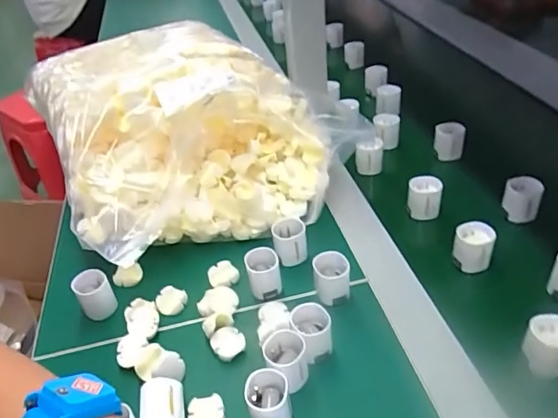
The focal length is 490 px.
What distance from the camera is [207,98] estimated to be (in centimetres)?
45.6

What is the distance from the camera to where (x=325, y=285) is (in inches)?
15.93

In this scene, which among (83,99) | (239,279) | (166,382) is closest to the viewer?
(166,382)

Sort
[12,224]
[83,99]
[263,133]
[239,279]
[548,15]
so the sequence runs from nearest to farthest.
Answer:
[239,279]
[83,99]
[263,133]
[12,224]
[548,15]

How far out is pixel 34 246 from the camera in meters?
0.88

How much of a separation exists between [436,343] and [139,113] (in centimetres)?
38.1

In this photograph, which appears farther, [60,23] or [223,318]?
[60,23]

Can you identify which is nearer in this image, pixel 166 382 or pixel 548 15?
pixel 166 382

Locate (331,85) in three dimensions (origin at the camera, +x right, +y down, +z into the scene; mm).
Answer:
(74, -176, 696)

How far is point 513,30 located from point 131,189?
0.97 m

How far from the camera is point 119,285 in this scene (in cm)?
45.6

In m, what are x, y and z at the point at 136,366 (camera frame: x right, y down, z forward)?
(-0.111, 0.122, 0.370)

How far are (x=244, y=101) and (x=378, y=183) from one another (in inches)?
9.11

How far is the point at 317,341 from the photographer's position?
0.36 m

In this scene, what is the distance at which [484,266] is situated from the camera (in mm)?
443

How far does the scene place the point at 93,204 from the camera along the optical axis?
0.43 meters

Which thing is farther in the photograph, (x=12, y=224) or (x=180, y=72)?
(x=12, y=224)

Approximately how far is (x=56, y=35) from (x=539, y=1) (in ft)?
6.62

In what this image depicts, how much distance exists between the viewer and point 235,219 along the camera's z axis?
482 millimetres

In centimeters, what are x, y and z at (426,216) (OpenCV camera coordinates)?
(14.9, 0.8, 50.2)

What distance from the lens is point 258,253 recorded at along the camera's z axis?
42.5 cm

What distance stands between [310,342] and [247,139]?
275 mm

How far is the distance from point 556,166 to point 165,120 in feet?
2.07
